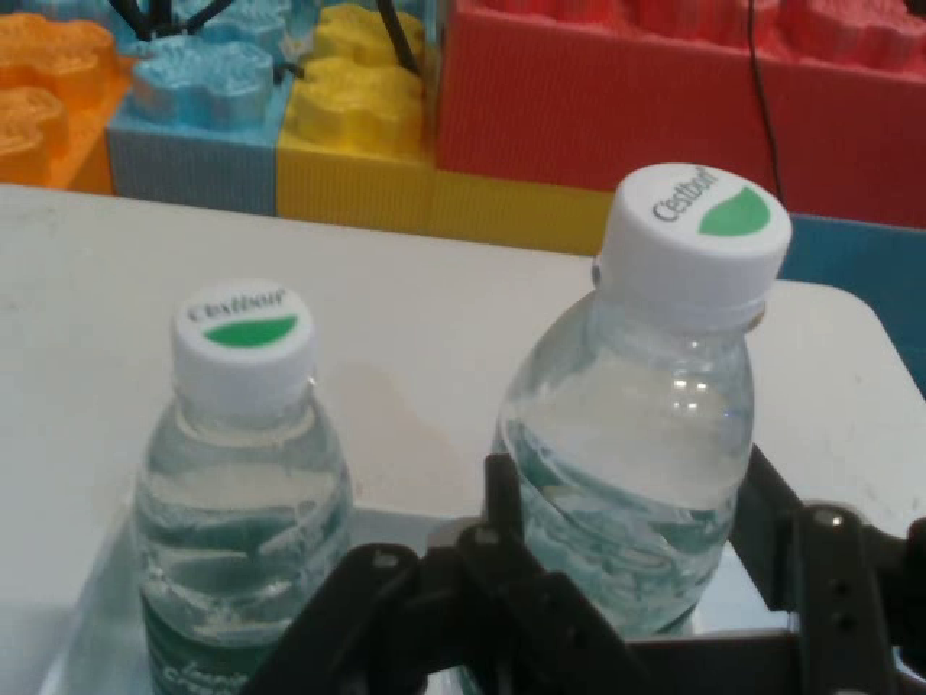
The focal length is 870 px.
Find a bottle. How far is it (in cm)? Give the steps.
Position in the image: (242, 510)
Edges: (136, 487), (350, 487)
Apparent size = 350 - 136 = 214 px
Real size ≈ 5.5 cm
Depth = focal length * real size / apparent size = 870 * 5.5 / 214 = 22.4 cm
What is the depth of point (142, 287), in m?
0.498
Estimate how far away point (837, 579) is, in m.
0.116
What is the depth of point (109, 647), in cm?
28.9
